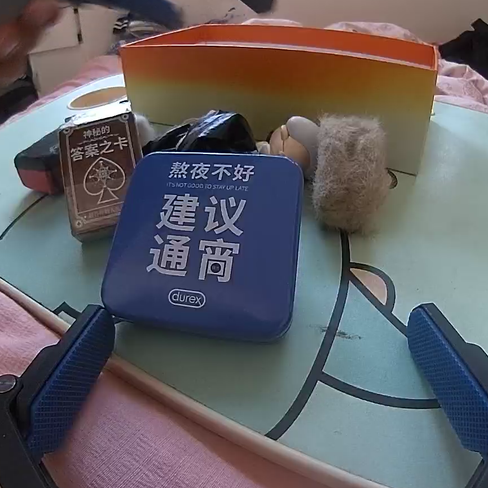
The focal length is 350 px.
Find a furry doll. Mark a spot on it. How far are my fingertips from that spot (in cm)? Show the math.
Where the fingertips would meet: pixel (262, 307), depth ≈ 12.9 cm
Furry doll: pixel (347, 175), depth ≈ 15.0 cm
Ahead = object depth − fingertip depth = 15.0 − 12.9 = 2.1 cm
Right of the fingertips ≈ 3.8 cm
Down from the fingertips ≈ -5.2 cm
Distance = √(ahead² + right² + down²) = √(2.1² + 3.8² + (-5.2)²) = 6.8 cm
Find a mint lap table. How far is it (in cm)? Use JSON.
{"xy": [460, 254], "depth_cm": 15.6}
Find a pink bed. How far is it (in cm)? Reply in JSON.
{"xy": [177, 474], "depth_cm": 7.9}
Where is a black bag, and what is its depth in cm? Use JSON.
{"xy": [206, 132], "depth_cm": 15.4}
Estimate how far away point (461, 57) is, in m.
0.919
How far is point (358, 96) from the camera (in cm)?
19.6
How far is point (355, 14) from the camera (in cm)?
118.2
